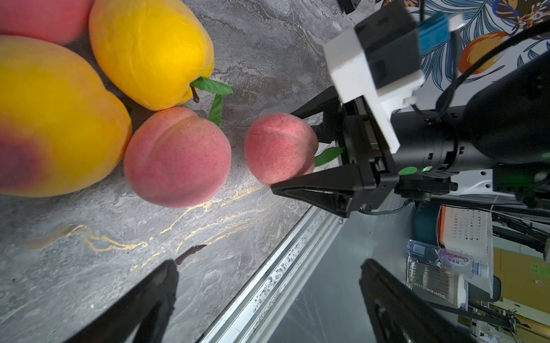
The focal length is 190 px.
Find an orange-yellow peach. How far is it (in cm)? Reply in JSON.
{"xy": [50, 118], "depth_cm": 9.3}
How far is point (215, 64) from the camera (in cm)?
21.8
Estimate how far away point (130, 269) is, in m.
0.17
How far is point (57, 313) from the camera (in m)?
0.14
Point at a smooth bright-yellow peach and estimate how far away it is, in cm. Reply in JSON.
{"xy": [151, 50], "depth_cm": 12.1}
